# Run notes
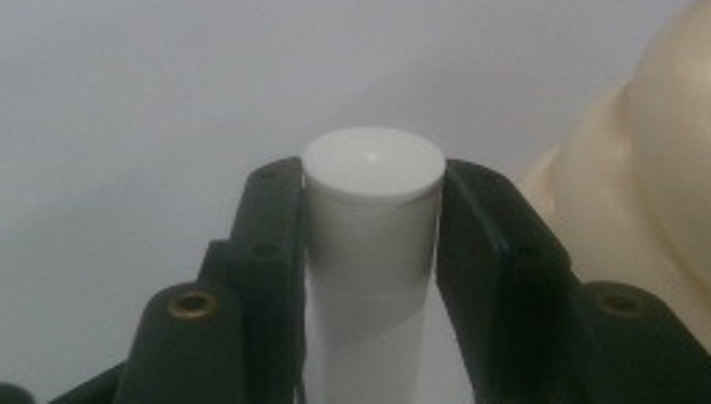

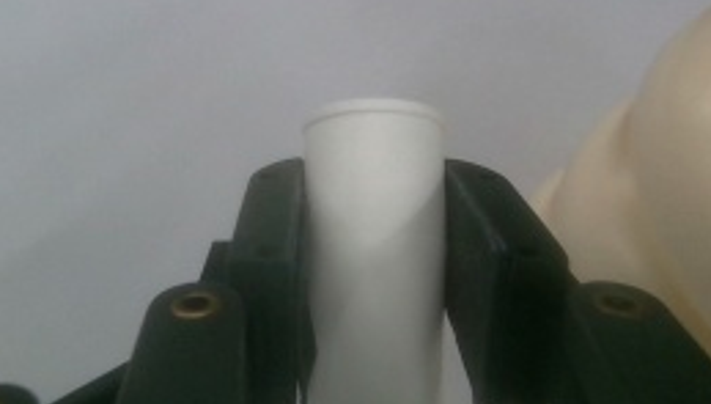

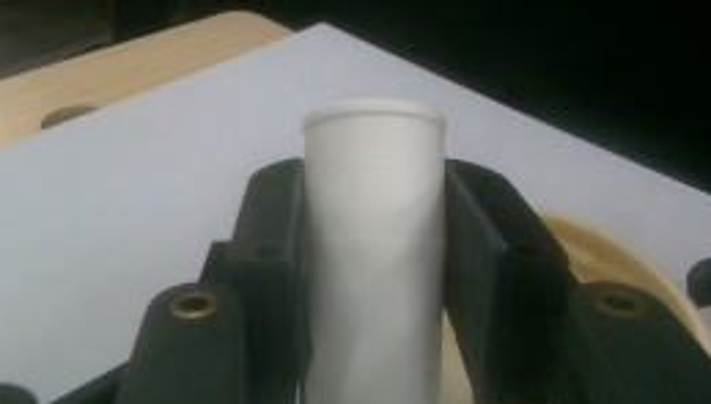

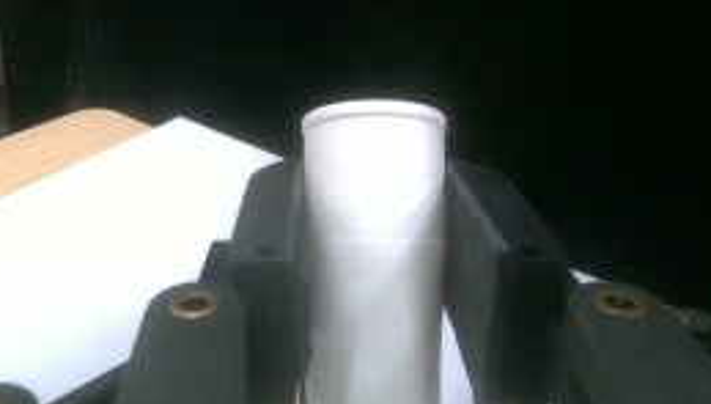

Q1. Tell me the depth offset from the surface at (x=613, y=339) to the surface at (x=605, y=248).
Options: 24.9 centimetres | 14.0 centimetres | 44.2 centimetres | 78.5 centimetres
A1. 78.5 centimetres

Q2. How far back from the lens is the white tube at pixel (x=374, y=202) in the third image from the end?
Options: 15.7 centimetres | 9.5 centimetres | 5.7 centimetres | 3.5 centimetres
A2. 9.5 centimetres

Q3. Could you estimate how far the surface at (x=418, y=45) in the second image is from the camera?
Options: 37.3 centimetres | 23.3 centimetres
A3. 23.3 centimetres

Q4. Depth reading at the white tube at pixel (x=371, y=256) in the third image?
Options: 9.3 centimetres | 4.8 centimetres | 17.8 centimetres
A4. 9.3 centimetres

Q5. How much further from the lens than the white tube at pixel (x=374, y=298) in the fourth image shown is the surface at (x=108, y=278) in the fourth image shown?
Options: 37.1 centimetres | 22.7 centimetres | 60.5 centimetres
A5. 22.7 centimetres

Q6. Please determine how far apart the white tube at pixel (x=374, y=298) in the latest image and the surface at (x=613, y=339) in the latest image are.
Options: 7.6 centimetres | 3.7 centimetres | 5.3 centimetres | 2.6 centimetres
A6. 3.7 centimetres

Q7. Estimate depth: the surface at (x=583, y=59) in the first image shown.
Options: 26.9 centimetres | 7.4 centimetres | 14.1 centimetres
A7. 26.9 centimetres

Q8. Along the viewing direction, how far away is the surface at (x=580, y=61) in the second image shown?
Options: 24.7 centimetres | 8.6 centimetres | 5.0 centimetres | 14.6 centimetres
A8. 24.7 centimetres

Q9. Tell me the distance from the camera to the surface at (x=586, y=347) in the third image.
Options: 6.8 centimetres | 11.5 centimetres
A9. 6.8 centimetres

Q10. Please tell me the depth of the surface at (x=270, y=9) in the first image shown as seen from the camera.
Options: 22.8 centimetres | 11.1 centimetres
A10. 22.8 centimetres

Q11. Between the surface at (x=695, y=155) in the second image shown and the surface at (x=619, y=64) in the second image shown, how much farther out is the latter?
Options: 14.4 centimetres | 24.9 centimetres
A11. 14.4 centimetres

